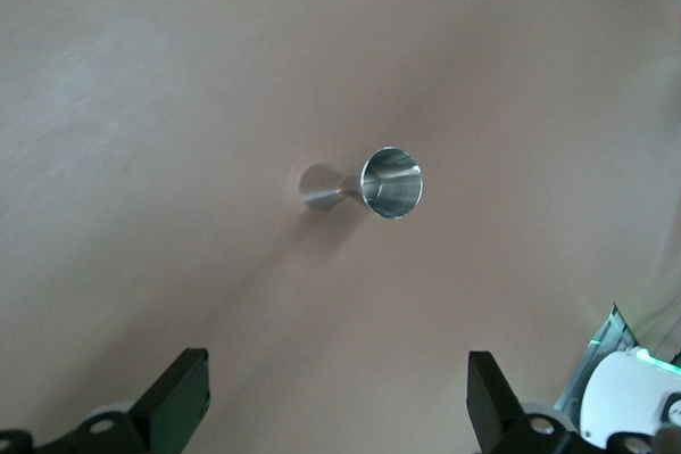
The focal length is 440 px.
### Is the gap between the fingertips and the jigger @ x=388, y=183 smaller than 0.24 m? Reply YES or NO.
YES

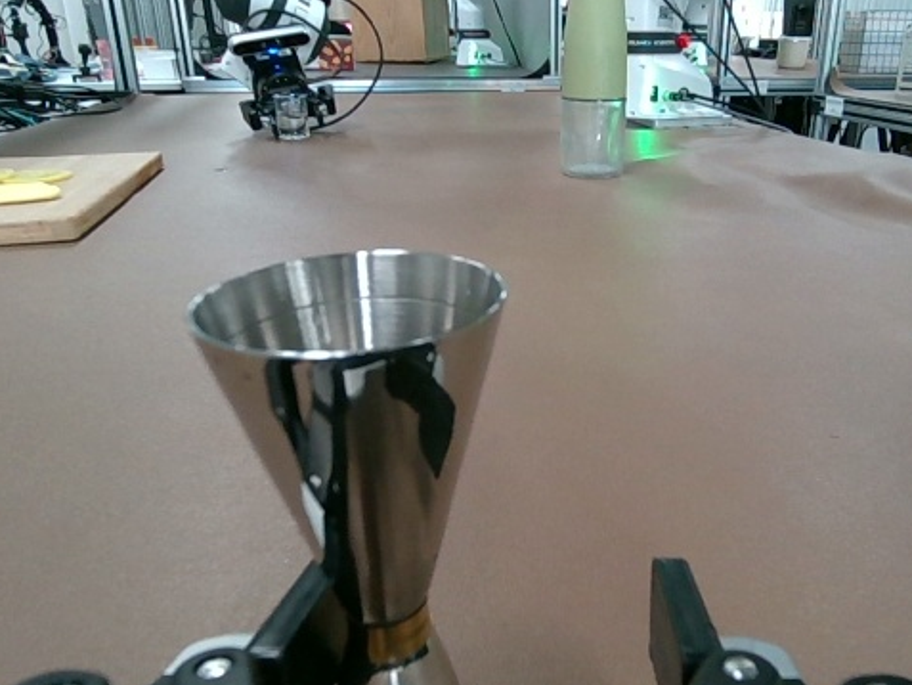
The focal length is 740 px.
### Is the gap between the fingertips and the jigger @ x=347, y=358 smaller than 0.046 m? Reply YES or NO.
NO

